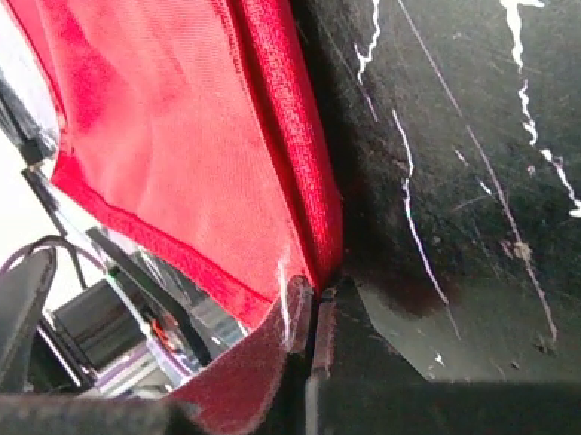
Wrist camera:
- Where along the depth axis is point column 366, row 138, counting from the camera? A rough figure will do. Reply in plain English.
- 12 cm from the camera.
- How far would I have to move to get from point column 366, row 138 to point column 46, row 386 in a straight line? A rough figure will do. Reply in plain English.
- 42 cm or so.
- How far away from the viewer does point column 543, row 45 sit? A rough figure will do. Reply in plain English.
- Approximately 7 cm.
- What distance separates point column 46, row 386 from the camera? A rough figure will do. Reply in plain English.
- The depth is 47 cm.
